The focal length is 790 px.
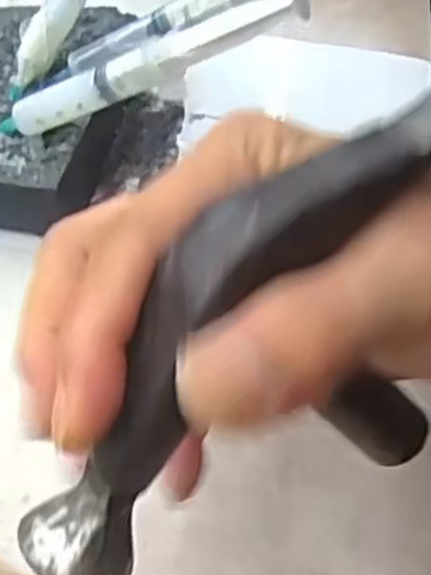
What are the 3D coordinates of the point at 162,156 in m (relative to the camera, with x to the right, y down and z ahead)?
(-0.027, -0.065, 0.394)

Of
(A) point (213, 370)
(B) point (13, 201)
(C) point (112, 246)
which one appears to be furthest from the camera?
(B) point (13, 201)

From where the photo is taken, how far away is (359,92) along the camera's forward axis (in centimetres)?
46.1

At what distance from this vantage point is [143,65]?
0.310m

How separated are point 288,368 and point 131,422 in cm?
4.6

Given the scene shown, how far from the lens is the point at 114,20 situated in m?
0.399

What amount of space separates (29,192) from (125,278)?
17.8cm

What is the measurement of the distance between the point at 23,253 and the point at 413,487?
193mm

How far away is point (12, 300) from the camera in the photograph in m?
0.340

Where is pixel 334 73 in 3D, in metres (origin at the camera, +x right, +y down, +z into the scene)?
(0.068, -0.122, 0.455)

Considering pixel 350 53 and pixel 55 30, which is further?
pixel 350 53

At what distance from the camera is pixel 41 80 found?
0.382 m

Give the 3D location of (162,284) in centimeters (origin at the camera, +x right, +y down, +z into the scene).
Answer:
(-1.2, -0.1, 17.7)

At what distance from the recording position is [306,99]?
474mm

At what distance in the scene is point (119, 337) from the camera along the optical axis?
174mm

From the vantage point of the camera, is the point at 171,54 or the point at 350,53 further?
the point at 350,53

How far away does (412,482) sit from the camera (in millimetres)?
287

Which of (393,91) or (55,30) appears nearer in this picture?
(55,30)

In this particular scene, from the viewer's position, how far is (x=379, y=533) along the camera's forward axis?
281 mm

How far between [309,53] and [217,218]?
299mm

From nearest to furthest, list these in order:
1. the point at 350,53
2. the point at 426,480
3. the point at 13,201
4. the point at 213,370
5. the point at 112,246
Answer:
the point at 213,370 < the point at 112,246 < the point at 426,480 < the point at 13,201 < the point at 350,53

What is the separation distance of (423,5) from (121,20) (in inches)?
7.51
